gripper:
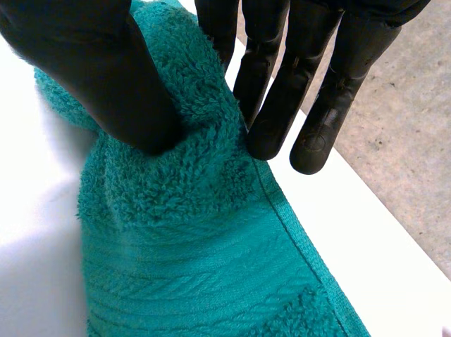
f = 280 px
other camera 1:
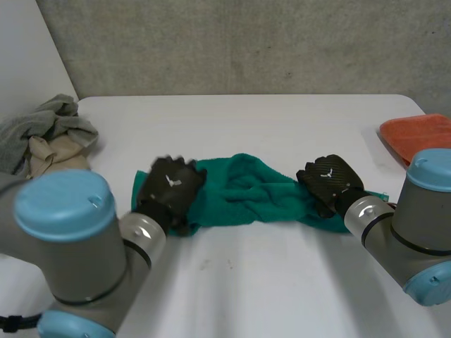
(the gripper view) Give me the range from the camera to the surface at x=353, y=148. 605 mm
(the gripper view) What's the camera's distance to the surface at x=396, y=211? 568 mm
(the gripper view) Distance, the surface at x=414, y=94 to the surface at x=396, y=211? 237 mm
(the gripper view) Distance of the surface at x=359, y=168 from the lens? 601 mm
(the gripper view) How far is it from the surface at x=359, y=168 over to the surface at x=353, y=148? 46 mm
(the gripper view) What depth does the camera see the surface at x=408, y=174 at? 550 mm
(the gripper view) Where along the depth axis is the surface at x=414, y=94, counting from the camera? 532 mm
